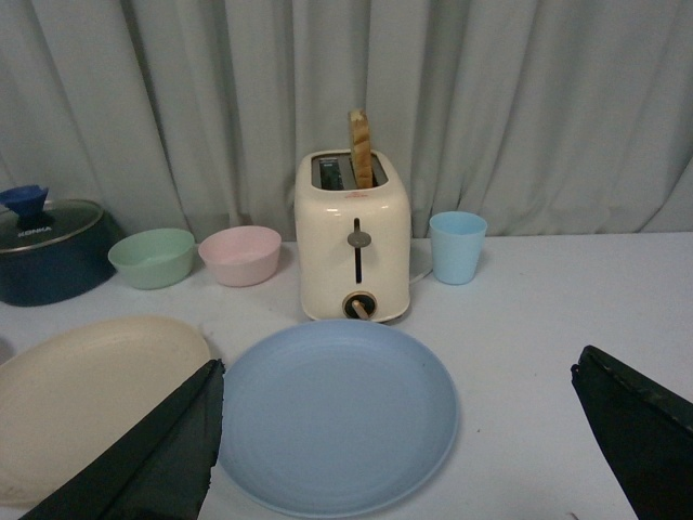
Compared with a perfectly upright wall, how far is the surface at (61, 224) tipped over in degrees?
88°
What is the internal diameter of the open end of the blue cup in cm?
7.1 cm
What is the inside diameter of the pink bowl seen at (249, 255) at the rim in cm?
10.3 cm
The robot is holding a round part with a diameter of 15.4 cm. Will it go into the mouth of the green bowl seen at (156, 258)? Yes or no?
No
